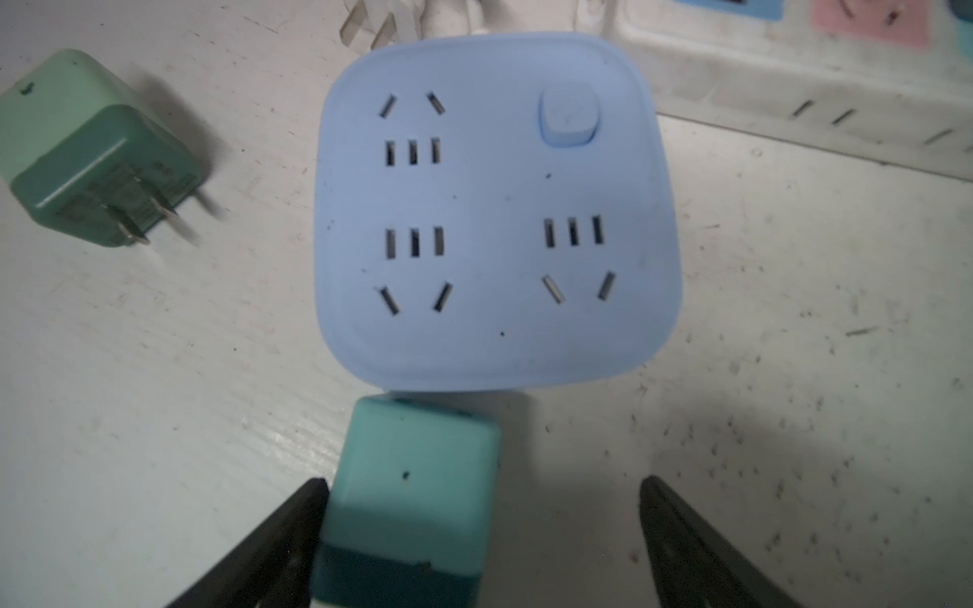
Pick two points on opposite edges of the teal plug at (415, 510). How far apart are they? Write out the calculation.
True size ≈ 3.8 cm
Opposite edges: (329, 494), (489, 524)
Size in pixels = √((489 − 329)² + (524 − 494)²) = 163 px
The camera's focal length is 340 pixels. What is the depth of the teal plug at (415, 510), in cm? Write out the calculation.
Distance = focal length × true size / size in pixels = 340 × 3.8 / 163 = 7.9 cm
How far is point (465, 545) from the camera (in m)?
0.077
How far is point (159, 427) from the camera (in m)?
0.112
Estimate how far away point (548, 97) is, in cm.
9.4
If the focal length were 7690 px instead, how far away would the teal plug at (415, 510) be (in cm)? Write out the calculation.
Distance = focal length × true size / size in pixels = 7690 × 3.8 / 163 = 179.3 cm
